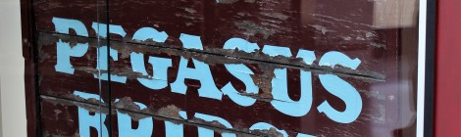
Question: Please give distance of the surface at (62, 107) from the blue painted letter at (340, 89).
a. 1.10 metres
b. 0.51 metres
c. 2.38 metres
Answer: a.

Question: Please give distance of the surface at (305, 79) from the surface at (321, 55).
a. 0.18 metres
b. 0.10 metres
Answer: b.

Question: Which of the two, the surface at (12, 54) or the blue painted letter at (340, 89), is further from the camera?
a. the blue painted letter at (340, 89)
b. the surface at (12, 54)
Answer: b.

Question: How far back from the lens is the surface at (62, 107)?
a. 3.80 metres
b. 1.79 metres
Answer: a.

